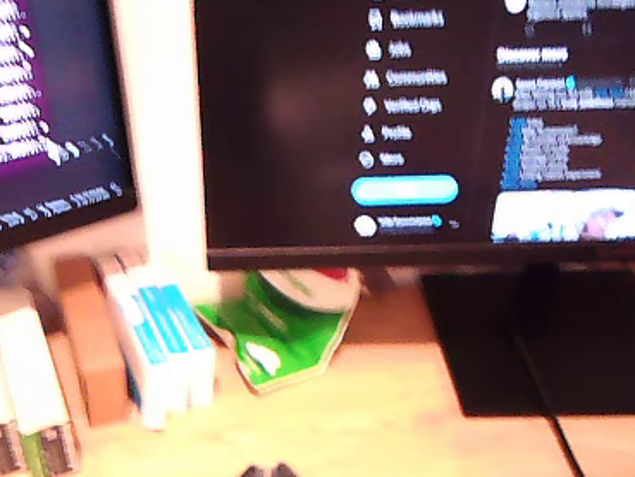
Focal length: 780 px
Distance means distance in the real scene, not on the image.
line length point (431, 37) to point (250, 457) ... 30cm
point (496, 195) to point (14, 470) dist ... 37cm
depth reading for point (496, 195) ... 52cm
est. distance point (234, 253) to point (303, 470) ... 16cm
viewer distance to point (250, 457) ... 53cm
depth to point (303, 470) ... 52cm
point (431, 37) depth ... 47cm
